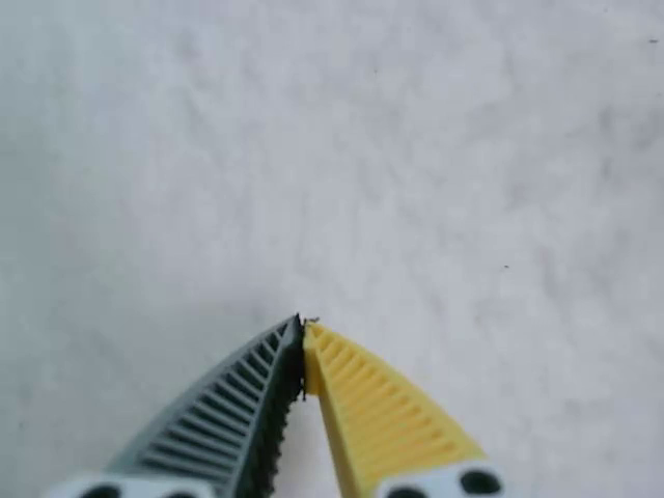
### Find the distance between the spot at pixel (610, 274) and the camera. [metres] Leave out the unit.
0.14

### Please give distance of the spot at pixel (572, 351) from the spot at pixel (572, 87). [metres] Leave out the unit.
0.08

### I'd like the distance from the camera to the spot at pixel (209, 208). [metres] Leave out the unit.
0.15

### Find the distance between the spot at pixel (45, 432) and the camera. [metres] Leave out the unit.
0.14

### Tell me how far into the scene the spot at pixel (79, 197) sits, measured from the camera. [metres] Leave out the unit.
0.15

